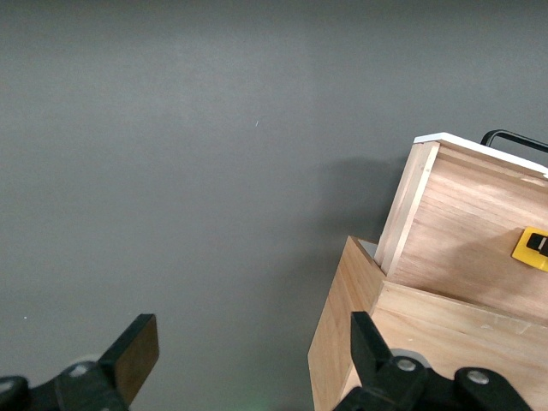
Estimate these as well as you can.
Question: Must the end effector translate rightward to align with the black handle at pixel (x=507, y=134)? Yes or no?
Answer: yes

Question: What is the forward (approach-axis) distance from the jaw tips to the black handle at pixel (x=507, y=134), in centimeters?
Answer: 27.6 cm from the fingertips.

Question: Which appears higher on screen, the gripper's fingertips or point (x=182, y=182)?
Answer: Point (x=182, y=182) is higher in the image.

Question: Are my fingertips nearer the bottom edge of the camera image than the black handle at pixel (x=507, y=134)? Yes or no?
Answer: Yes.

